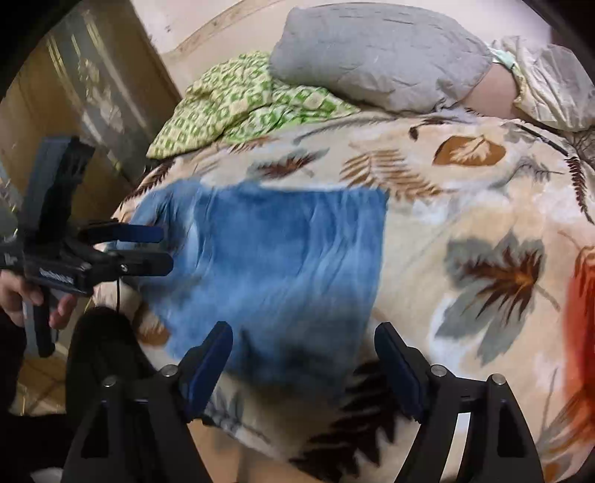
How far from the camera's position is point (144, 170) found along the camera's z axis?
3.000 feet

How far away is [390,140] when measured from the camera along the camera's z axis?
32.9 cm

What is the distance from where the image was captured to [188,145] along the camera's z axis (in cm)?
57.2

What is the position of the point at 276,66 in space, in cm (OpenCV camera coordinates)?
(-7.3, -57.0, 48.1)

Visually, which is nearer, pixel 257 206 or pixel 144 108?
pixel 257 206

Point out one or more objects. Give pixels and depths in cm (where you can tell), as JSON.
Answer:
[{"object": "jeans", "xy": [275, 268], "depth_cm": 21.1}, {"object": "wooden door", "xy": [74, 112]}]

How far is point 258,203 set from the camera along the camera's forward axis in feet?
0.804

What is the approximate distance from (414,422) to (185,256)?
271 millimetres

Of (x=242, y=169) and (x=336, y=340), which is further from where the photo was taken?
(x=242, y=169)

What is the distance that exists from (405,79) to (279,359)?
20.47 inches

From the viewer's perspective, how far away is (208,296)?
217 mm

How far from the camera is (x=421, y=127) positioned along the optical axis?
325mm

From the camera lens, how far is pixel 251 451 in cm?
14.0

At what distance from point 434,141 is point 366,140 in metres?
0.122

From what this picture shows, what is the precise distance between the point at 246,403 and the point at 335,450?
0.269ft

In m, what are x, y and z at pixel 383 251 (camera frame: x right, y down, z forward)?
(0.075, -0.009, 0.199)

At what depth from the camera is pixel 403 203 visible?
0.765ft

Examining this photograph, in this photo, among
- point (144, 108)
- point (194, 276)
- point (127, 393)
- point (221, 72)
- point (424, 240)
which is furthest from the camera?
point (144, 108)
